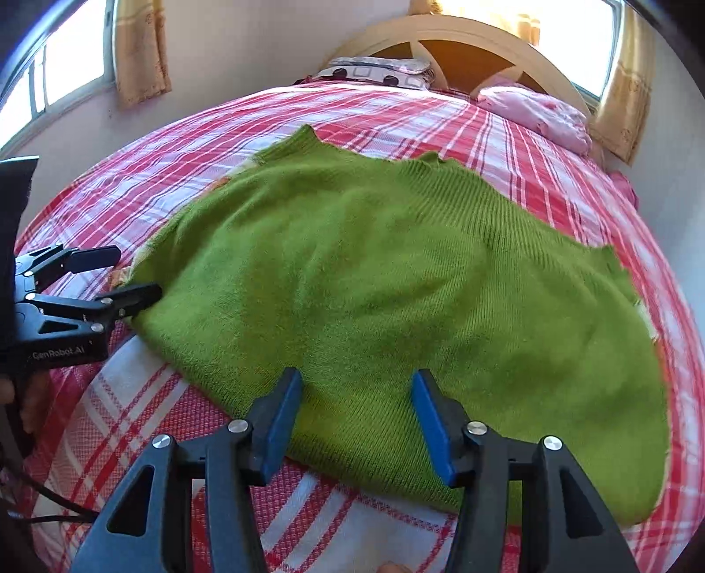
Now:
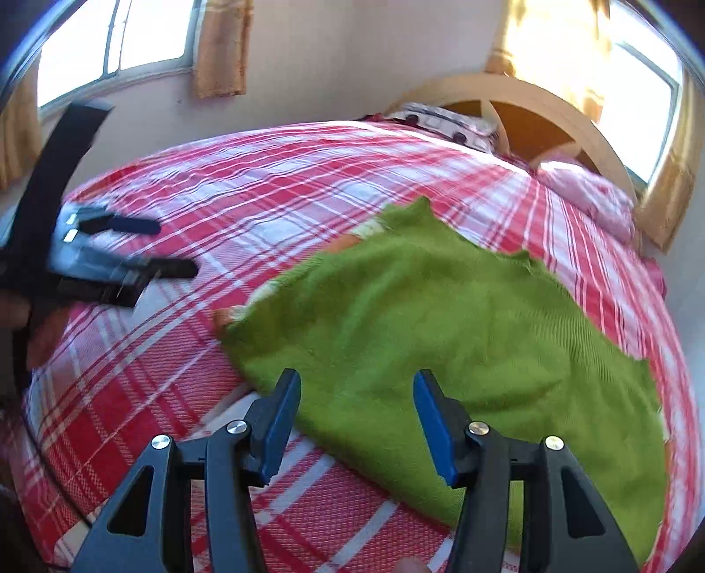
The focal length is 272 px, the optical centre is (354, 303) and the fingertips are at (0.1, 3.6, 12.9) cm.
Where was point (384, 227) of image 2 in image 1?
[257, 162]
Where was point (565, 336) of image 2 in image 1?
[474, 222]
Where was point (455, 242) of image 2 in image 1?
[338, 157]
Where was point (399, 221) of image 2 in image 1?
[275, 153]
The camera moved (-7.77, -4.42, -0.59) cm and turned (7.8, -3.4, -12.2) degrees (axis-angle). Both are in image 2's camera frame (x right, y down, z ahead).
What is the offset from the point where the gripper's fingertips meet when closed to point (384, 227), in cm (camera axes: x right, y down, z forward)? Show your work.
Same point in image 1: (257, 162)
Lens distortion: too large to triangulate
Depth by eye ≈ 24.8 cm
Right of the camera ≈ 2.8 cm
Down from the camera ≈ -7.2 cm
From the fingertips = (right, down, depth) − fingertips = (2.8, -7.2, 24.8) − (0.1, 3.6, 12.9) = (2.7, -10.8, 11.9) cm
Between the fingers? no
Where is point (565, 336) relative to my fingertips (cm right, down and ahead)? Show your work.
Same point in image 1: (474, 222)
Lens distortion: too large to triangulate
Depth by eye ≈ 18.6 cm
Right of the camera ≈ 18.7 cm
Down from the camera ≈ 2.9 cm
From the fingertips = (right, down, depth) − fingertips = (18.7, 2.9, 18.6) − (0.1, 3.6, 12.9) = (18.6, -0.7, 5.7) cm
Between the fingers? no
